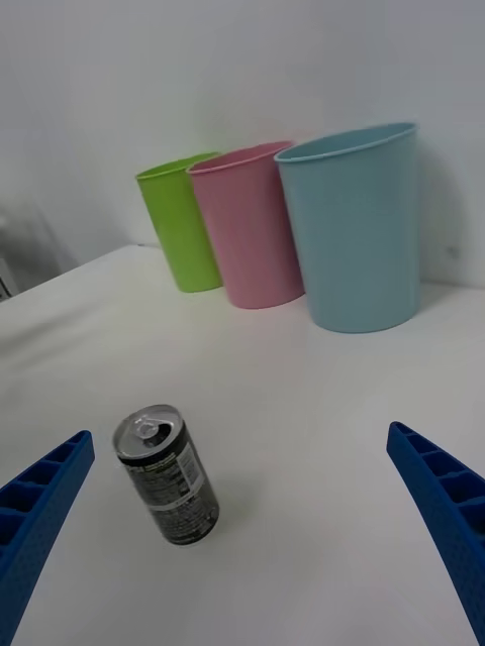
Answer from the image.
Edge to edge, how wide is the small silver-grey aluminum can? Roughly is fine. 5 centimetres
Straight-line distance, the small silver-grey aluminum can near <167, 474> to the light blue bin near <358, 233>? Roughly is fine. 32 centimetres
How far from the camera would you say the green bin near <182, 217> is? Roughly is fine. 69 centimetres
Sanity check: how long is the small silver-grey aluminum can really? Roughly is fine. 11 centimetres
What distance is the light blue bin near <358, 233> from the camera at? Roughly is fine. 44 centimetres
